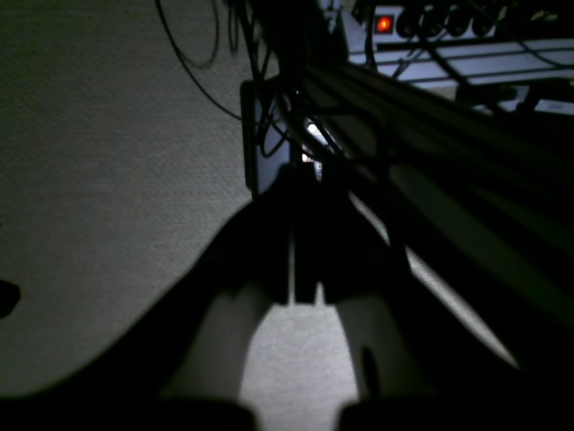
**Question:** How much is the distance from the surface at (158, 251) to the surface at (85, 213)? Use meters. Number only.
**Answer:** 0.16

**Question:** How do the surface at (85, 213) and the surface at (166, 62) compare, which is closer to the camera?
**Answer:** surface at (166, 62)

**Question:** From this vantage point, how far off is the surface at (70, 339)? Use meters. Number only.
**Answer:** 0.81

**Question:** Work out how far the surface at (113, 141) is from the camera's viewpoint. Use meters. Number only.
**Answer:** 0.61

